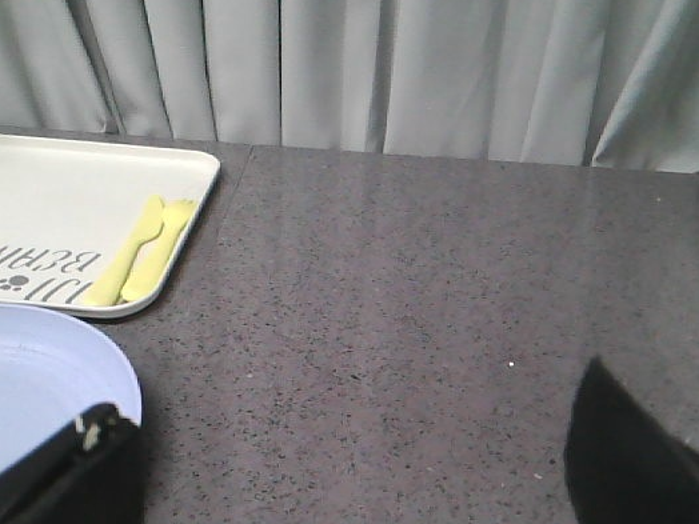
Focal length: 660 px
Operator: Where along the depth axis is the spot at pixel (688, 362), counting from the camera?
Robot: 457 mm.
Operator: Please determine how far apart the spot at pixel (122, 22) and the spot at pixel (672, 279) are.
Robot: ~558 mm
Operator: In terms of depth, which comes first from the camera: the spot at pixel (122, 22) or the spot at pixel (195, 338)?
Robot: The spot at pixel (195, 338), it seems.
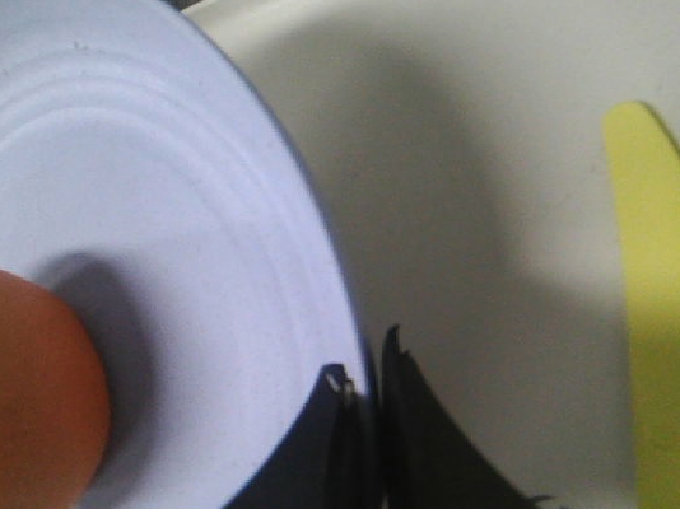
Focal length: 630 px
Operator: Where along the depth axis is the spot at pixel (28, 402), counting from the camera?
Robot: 139 mm.
Operator: Please determine how far apart the spot at pixel (241, 377) and the spot at pixel (28, 402) are.
Robot: ~45 mm
Operator: In terms of depth, which comes first from the camera: the spot at pixel (154, 345) or the spot at pixel (321, 402)?
Robot: The spot at pixel (321, 402), it seems.
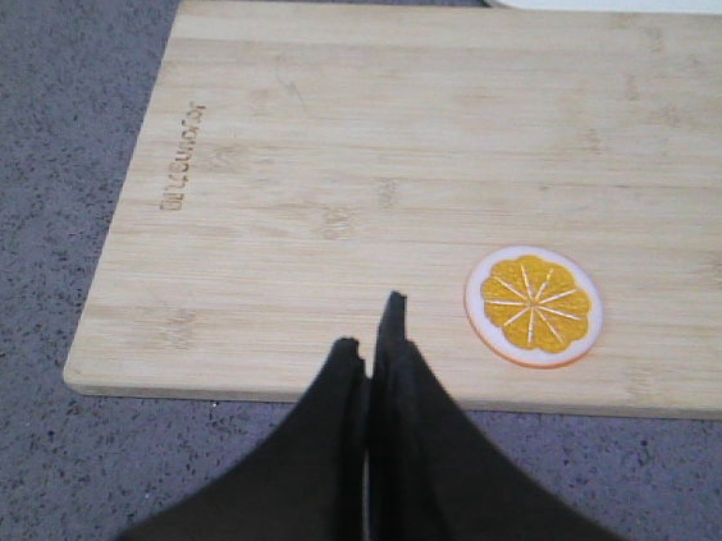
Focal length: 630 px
Operator: Where along the depth axis is the spot at pixel (344, 195), counting from the camera?
Robot: 303 mm.
Operator: Please determine how far apart the spot at pixel (344, 195) and the spot at pixel (604, 160) are.
Robot: ~132 mm
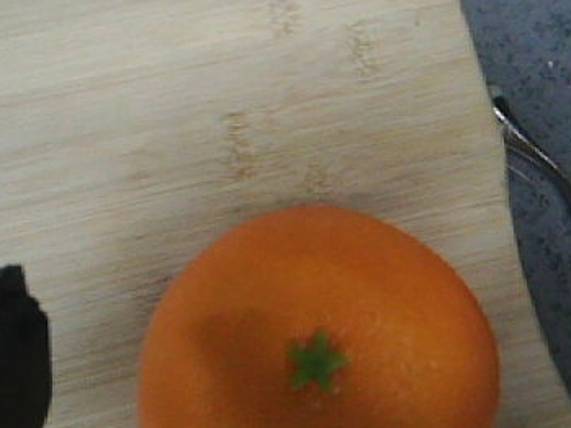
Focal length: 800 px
Operator: Where along the depth axis is the spot at pixel (262, 67), counting from the camera?
Robot: 220 mm.
Operator: Please determine how far apart the spot at pixel (187, 138) and the spot at pixel (107, 138) are.
Robot: ~21 mm
